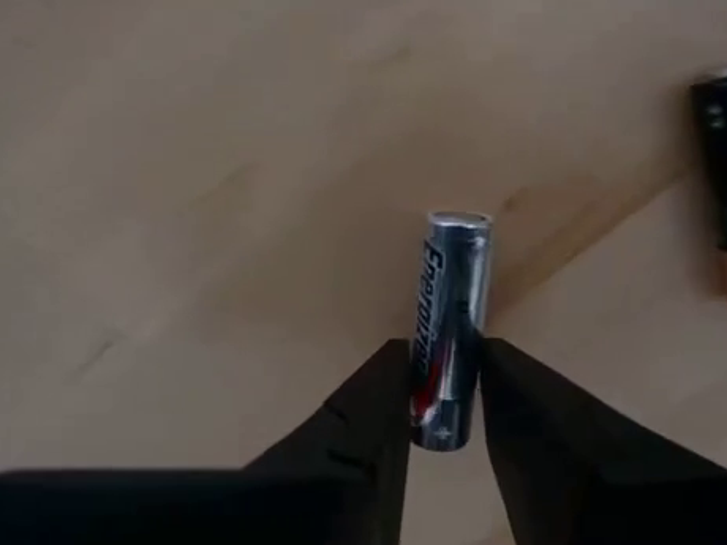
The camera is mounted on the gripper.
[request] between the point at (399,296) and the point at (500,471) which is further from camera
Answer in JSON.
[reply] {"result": "point at (399,296)"}
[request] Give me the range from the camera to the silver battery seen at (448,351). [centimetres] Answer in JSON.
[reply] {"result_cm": 9.4}
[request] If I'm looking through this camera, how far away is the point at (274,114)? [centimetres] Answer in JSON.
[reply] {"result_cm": 10.0}
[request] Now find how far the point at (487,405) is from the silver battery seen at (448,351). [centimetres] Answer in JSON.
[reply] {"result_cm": 1.3}
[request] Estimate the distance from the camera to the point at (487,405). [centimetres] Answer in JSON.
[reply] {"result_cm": 9.5}
